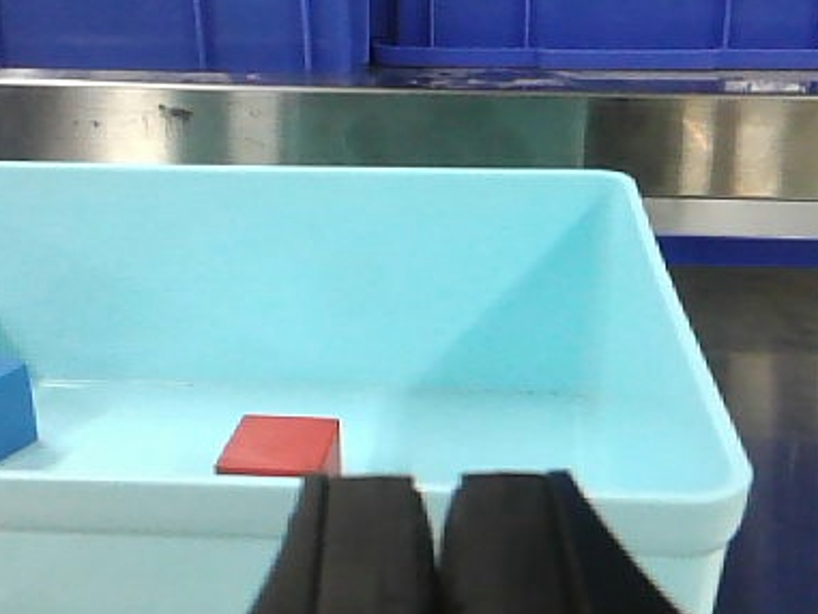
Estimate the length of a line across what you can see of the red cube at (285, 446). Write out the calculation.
Physical span ≈ 3.7 cm
Edges: (227, 444), (340, 448)
Span in pixels = √((340 − 227)² + (448 − 444)²) = 113 px
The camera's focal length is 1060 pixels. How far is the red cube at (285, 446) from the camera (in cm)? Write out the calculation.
Depth = focal length × physical span ÷ span in pixels = 1060 × 3.7 ÷ 113 = 34.7 cm
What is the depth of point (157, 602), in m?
0.242
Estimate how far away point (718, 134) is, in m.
0.584
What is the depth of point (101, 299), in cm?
45.2
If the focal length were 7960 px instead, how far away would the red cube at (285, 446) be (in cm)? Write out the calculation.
Depth = focal length × physical span ÷ span in pixels = 7960 × 3.7 ÷ 113 = 260.6 cm
